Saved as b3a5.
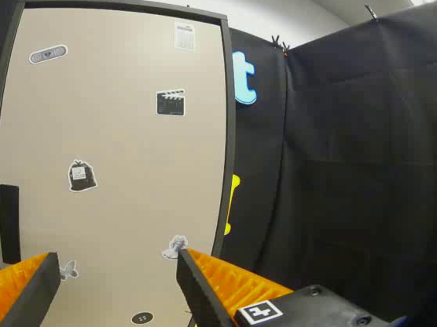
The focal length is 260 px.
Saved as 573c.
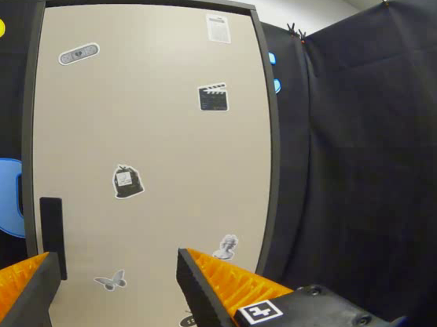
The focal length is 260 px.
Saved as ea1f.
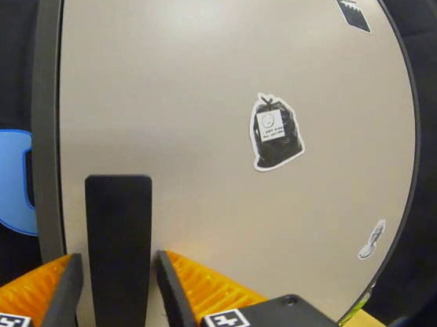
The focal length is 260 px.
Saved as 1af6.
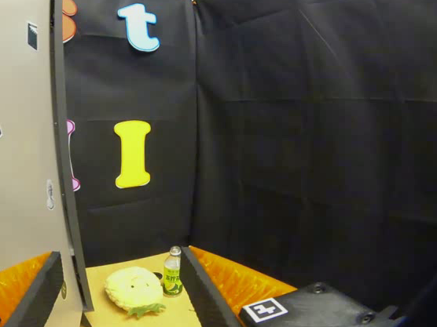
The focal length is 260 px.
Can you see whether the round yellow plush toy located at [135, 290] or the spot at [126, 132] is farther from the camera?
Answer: spot at [126, 132]
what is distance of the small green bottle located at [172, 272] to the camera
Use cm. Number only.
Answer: 37.0
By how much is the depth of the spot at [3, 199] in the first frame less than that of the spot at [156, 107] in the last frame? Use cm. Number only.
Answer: 32.3
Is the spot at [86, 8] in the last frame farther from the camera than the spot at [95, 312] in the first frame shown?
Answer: Yes
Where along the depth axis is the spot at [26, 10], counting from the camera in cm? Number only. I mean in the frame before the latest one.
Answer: 46.1
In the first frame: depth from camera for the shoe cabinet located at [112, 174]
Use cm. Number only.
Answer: 36.2
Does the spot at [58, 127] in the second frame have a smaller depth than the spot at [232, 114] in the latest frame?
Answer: Yes
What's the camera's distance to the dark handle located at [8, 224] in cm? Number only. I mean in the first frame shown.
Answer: 28.4
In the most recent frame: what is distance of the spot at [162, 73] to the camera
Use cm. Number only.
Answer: 59.7
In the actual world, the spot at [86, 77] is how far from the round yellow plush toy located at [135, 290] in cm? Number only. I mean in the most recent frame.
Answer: 48.4
